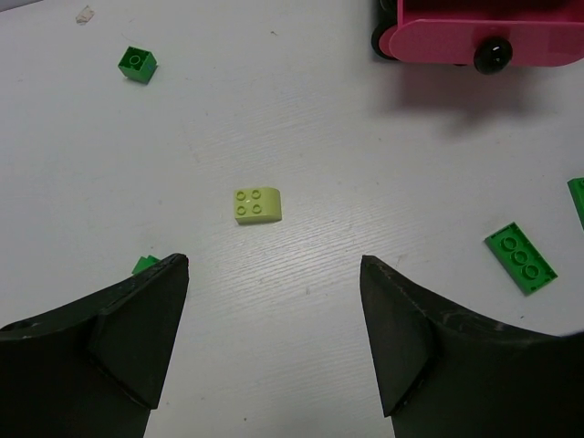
- Is the tool tip left of the pink drawer @ (474, 37)? Return a boolean.
- True
- Is the tool tip left of the dark green brick @ (577, 195)? Return a boolean.
- True
- Looking at this photo, what's the depth of the pink drawer @ (474, 37)? Use cm. Tell me briefly.
- Close to 31.5 centimeters.
- How far should I advance the hand so its fingertips are level with the dark green brick @ (577, 195)? Use cm. Tell me briefly.
- Approximately 17.1 centimeters.
